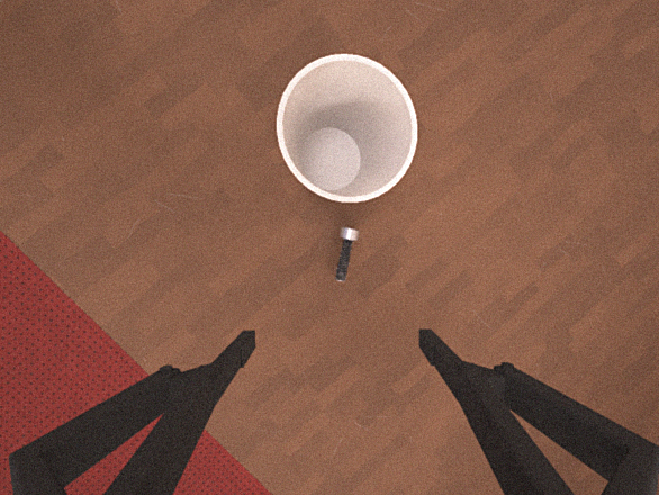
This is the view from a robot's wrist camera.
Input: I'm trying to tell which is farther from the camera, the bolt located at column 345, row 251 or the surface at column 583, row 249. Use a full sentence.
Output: Measured from the camera, the farther of the bolt located at column 345, row 251 and the surface at column 583, row 249 is the surface at column 583, row 249.
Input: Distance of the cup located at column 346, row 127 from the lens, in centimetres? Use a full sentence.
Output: The z-distance from the camera to the cup located at column 346, row 127 is 24.3cm.
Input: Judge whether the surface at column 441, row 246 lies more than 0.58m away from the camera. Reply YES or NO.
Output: NO.
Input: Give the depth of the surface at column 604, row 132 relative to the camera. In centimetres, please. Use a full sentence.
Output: Relative to the camera, the surface at column 604, row 132 sits at a depth of 28.5cm.
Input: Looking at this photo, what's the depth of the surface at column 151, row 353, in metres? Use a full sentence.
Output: The distance between the lens and the surface at column 151, row 353 is 0.250m.
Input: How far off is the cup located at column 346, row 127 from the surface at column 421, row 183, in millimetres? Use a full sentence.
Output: In the real scene, the surface at column 421, row 183 and the cup located at column 346, row 127 are separated by 80mm, point to point.
